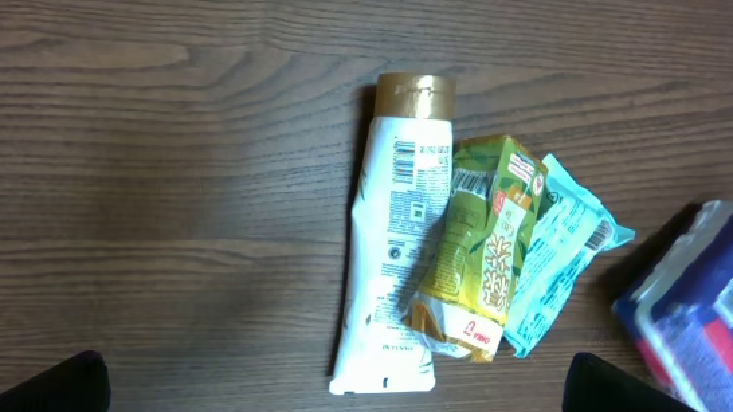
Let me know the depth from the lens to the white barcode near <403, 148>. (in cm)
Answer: 25.8
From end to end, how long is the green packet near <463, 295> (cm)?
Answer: 13.4
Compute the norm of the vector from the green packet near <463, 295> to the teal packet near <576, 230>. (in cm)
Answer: 11.1
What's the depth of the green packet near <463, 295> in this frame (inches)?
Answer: 9.6
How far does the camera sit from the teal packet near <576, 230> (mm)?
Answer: 293
